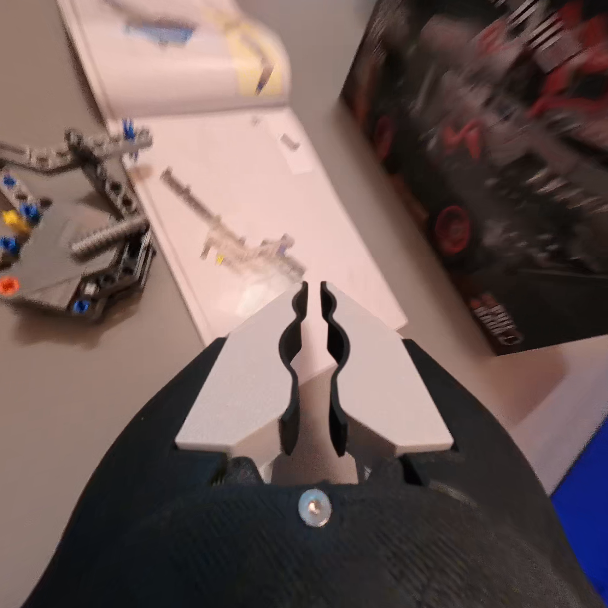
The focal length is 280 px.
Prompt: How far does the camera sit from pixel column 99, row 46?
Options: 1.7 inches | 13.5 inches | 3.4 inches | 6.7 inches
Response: 6.7 inches

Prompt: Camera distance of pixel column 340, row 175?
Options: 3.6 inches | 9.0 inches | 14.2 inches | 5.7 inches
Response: 9.0 inches

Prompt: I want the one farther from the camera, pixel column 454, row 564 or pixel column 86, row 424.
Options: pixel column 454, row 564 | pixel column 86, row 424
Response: pixel column 86, row 424

